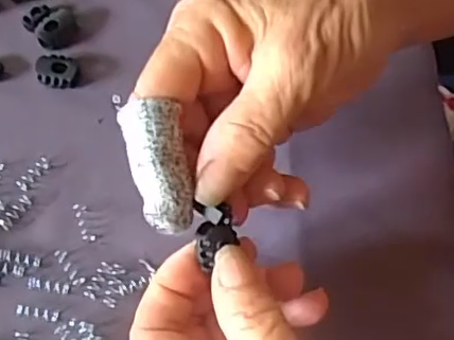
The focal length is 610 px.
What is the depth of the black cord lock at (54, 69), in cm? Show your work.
Endpoints: (35, 71), (80, 71)
Real size ≈ 2.3 cm
Size in pixels = 80 - 35 = 45 px
Distance = focal length × real size / size in pixels = 610 × 2.3 / 45 = 31.2 cm
